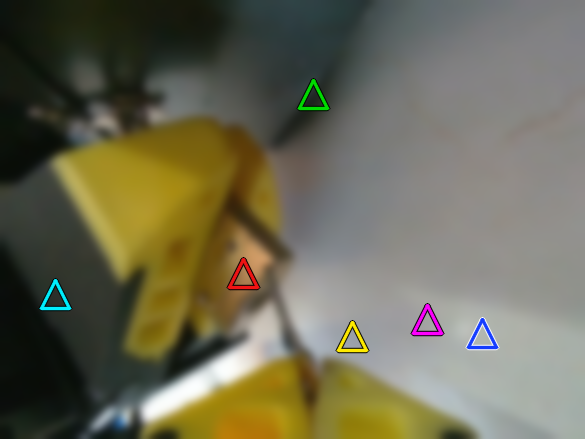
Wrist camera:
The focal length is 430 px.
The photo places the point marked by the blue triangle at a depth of 11.7 cm.
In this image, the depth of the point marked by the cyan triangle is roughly 10.4 cm.
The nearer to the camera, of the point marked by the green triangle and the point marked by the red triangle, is the point marked by the red triangle.
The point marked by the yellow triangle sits 18.9 cm from the camera.
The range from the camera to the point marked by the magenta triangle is 13.9 cm.
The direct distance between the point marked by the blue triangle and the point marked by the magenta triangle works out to 2.4 cm.
